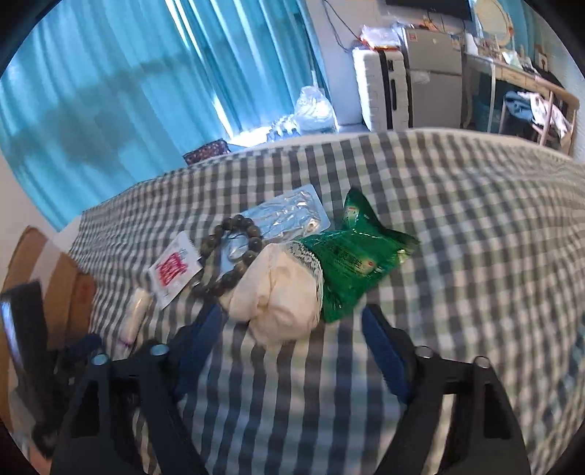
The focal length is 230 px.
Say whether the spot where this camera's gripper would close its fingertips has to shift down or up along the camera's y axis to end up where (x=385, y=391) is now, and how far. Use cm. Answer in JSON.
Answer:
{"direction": "down", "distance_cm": 4.8}

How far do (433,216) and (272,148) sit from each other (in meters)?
0.189

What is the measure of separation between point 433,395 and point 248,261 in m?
0.145

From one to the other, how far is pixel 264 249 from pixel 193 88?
1.781 meters

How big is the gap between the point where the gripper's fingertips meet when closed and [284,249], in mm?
37

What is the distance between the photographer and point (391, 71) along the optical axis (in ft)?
3.013

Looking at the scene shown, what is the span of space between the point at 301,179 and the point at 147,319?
0.686ft

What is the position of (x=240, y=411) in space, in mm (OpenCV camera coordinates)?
(-35, 111, 117)

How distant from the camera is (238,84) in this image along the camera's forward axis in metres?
1.475

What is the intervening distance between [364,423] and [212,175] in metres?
0.273

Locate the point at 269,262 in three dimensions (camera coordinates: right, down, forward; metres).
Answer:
(-0.014, 0.011, 0.141)

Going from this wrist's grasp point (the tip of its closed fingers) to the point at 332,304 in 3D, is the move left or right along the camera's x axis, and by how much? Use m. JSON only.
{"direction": "right", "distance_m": 0.025}

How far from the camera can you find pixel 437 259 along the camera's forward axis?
5.33 inches

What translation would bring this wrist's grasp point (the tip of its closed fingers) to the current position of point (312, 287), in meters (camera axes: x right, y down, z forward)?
(0.010, -0.012, 0.000)

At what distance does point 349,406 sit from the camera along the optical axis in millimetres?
103

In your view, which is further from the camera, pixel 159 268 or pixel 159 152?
pixel 159 152

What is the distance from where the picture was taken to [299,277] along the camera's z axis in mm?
132

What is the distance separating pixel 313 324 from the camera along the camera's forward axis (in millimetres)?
130

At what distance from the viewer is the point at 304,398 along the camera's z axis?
0.114 metres

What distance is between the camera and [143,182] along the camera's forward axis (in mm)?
293

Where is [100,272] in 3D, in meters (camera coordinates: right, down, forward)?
(-0.287, 0.042, 0.244)

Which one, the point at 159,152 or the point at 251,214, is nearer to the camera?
the point at 251,214

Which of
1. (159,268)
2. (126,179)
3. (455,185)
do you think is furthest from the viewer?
(126,179)

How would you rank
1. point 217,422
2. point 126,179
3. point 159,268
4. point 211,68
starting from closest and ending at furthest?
point 217,422, point 159,268, point 126,179, point 211,68

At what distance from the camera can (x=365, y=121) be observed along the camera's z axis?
5.031ft

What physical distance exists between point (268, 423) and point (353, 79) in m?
1.861

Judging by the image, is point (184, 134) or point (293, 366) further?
point (184, 134)
